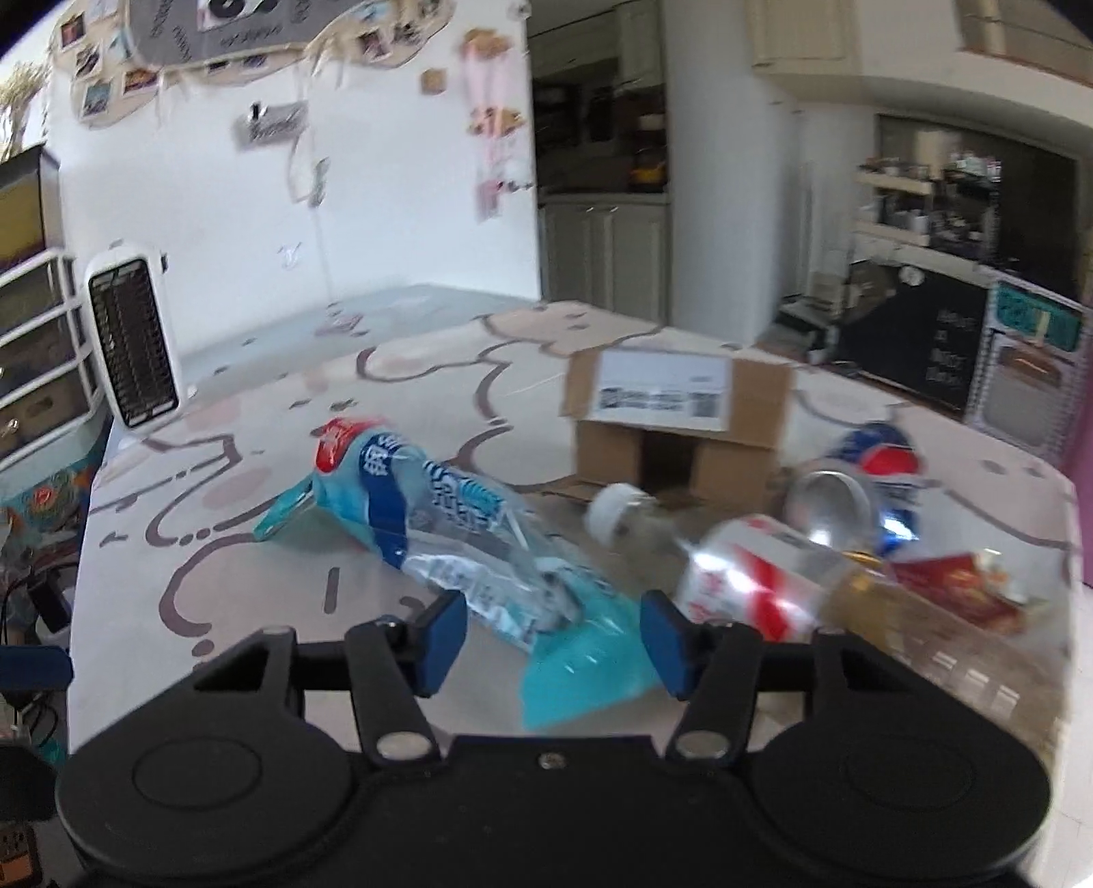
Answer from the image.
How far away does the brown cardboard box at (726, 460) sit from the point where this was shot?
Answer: 26.4 centimeters
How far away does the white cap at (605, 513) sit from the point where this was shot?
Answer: 24.1 centimeters
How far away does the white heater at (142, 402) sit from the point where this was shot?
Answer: 41.2 centimeters
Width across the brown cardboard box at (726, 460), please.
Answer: 12.0 centimeters
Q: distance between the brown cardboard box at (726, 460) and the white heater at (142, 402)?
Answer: 56.5 centimeters
